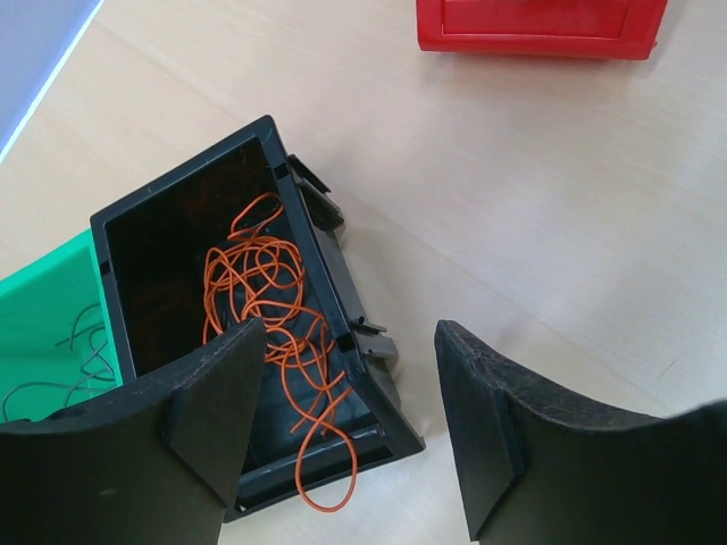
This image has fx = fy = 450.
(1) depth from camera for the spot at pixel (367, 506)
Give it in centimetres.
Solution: About 25.1 centimetres.
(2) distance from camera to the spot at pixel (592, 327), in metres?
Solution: About 0.226 metres.
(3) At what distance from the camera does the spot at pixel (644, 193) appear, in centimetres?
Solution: About 22.8 centimetres.
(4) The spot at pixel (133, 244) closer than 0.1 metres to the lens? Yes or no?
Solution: No.
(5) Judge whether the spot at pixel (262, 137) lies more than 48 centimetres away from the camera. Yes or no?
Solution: No.
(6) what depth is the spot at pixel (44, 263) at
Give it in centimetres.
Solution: About 26.0 centimetres.
